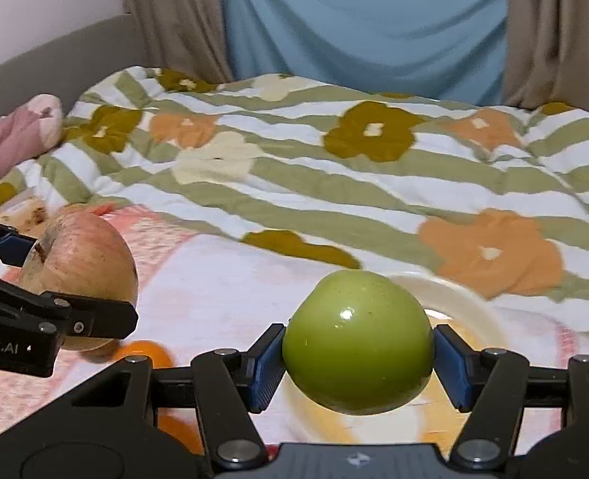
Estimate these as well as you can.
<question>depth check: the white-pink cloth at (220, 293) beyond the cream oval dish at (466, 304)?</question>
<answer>yes</answer>
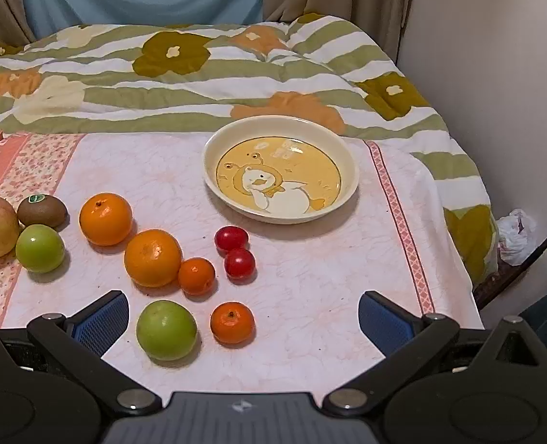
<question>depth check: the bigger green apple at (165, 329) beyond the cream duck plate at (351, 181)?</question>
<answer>no</answer>
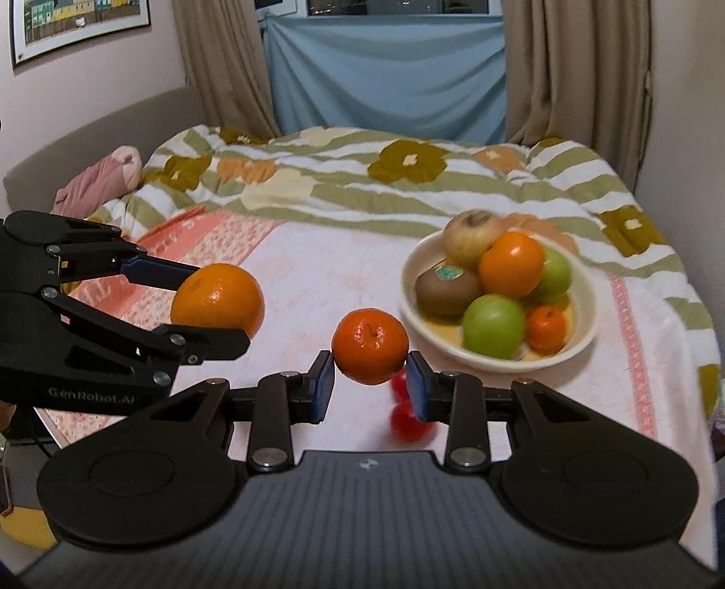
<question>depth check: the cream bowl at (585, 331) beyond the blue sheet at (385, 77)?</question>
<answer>no</answer>
